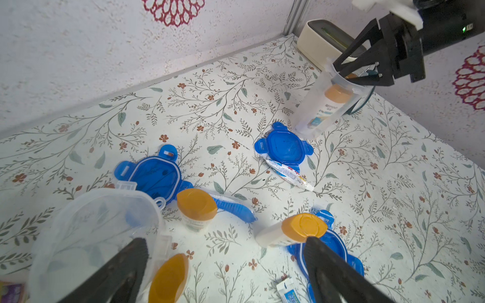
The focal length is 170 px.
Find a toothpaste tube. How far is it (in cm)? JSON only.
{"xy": [287, 173], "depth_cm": 31.8}
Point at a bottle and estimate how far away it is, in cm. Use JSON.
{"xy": [290, 231], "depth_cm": 17.0}
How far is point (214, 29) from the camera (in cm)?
44.1
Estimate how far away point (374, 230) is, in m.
0.303
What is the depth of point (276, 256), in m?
0.254
